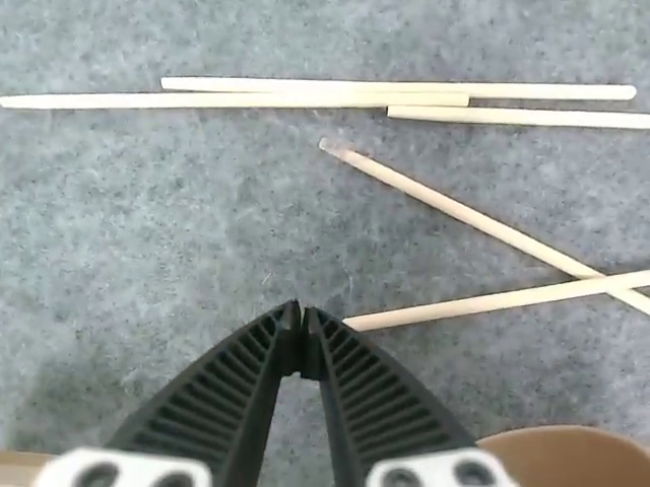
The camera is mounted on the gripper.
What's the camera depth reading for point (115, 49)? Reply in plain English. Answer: That's 20.1cm.
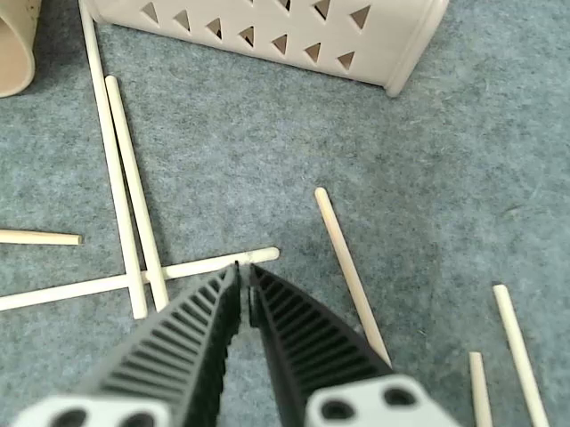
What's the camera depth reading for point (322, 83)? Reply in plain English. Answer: That's 20.9cm.
